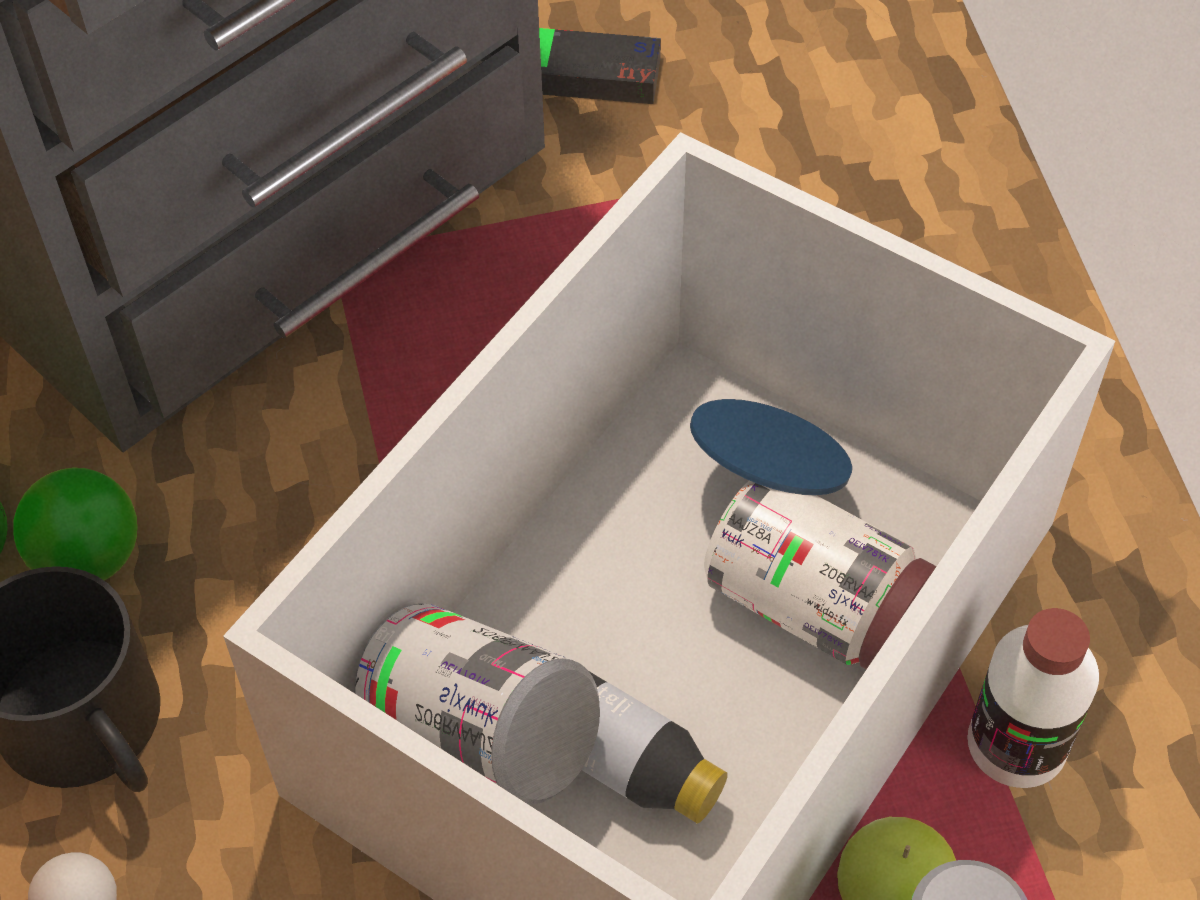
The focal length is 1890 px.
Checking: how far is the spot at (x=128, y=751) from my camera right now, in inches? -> About 37.1 inches
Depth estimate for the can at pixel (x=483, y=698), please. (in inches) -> About 35.6 inches
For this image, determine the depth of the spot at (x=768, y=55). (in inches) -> About 51.6 inches
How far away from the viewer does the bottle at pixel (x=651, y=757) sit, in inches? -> About 37.6 inches
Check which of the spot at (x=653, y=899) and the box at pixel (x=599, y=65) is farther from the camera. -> The box at pixel (x=599, y=65)
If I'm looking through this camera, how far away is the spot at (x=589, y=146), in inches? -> About 49.7 inches
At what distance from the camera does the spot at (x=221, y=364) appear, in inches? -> About 44.2 inches
